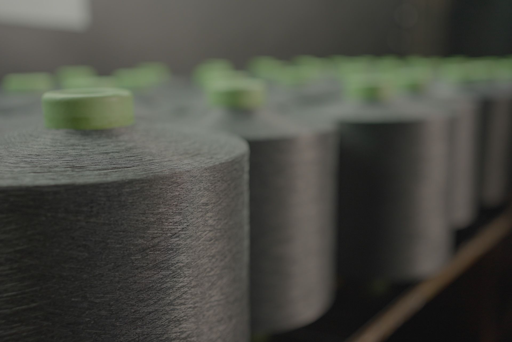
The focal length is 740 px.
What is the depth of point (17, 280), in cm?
53.4
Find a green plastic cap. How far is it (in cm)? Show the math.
Pixel: (88, 108)
Edges: (42, 108), (132, 107)
Apparent span = sqrt((132 - 42)^2 + (108 - 107)^2) = 90 px
True span ≈ 7.4 cm
Depth = focal length * true span / apparent span = 740 * 7.4 / 90 = 60.8 cm
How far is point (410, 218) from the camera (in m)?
0.914
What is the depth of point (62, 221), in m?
0.532
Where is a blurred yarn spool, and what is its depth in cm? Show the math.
Pixel: (283, 207)
Edges: (261, 82), (304, 324)
Apparent span = sqrt((304 - 261)^2 + (324 - 82)^2) = 246 px
True span ≈ 25.8 cm
Depth = focal length * true span / apparent span = 740 * 25.8 / 246 = 77.6 cm
